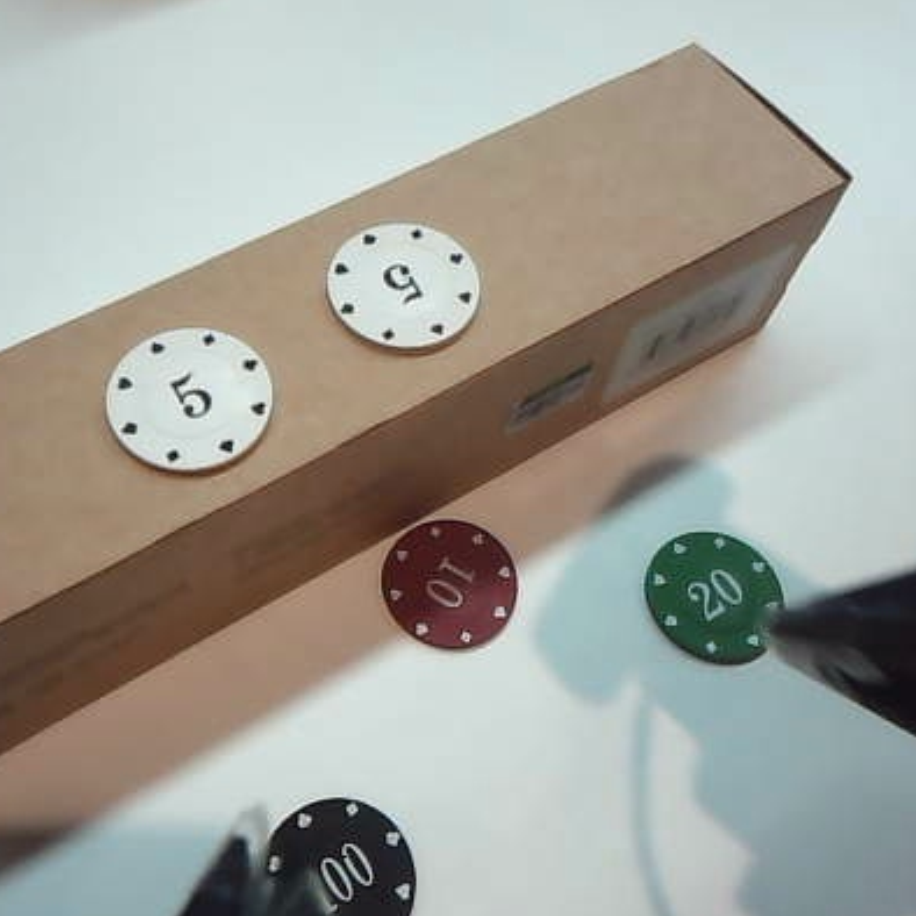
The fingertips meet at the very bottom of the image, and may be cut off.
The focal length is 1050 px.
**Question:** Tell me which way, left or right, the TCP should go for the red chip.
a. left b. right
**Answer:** b. right

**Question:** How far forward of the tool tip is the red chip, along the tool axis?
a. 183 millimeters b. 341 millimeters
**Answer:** a. 183 millimeters

